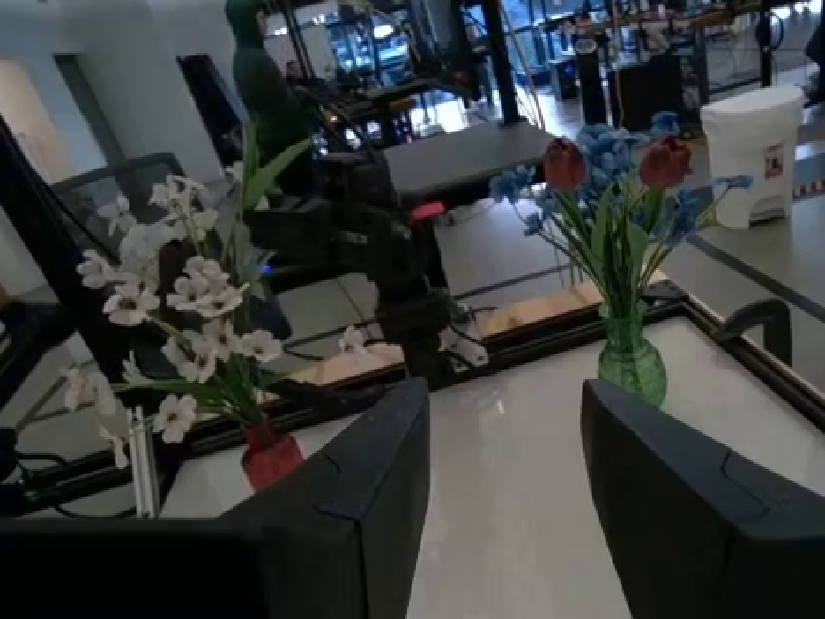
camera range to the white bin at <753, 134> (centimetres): 278.5
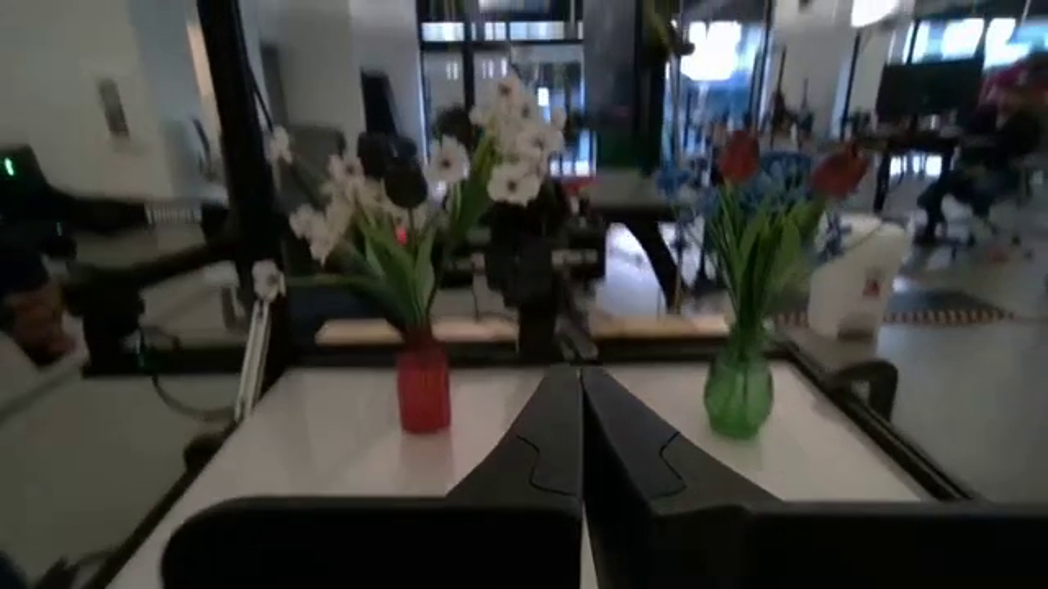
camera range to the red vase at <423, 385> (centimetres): 58.1
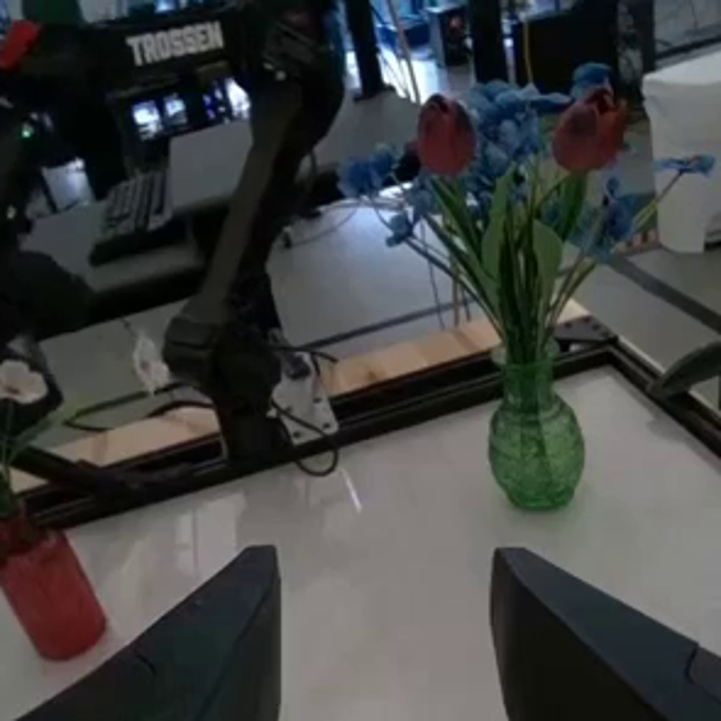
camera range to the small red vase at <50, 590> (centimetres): 59.2
